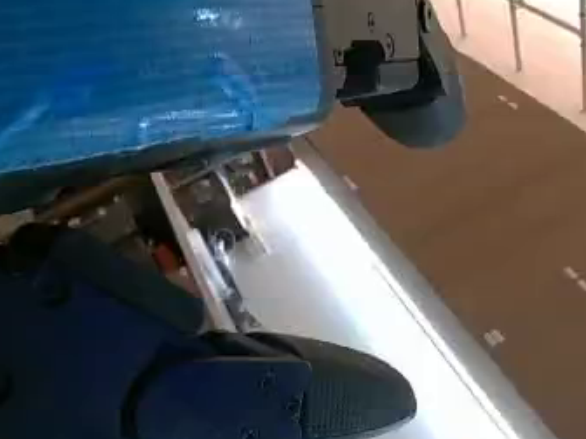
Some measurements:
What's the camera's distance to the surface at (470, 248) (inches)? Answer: About 95.9 inches
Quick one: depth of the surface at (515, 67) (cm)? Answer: About 361.4 centimetres
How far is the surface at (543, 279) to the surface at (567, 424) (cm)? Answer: About 53.7 centimetres
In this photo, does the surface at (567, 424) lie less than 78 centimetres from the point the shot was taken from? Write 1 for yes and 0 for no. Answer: 0
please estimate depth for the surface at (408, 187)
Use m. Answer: About 2.752 metres
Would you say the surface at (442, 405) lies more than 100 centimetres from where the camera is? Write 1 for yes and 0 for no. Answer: 1
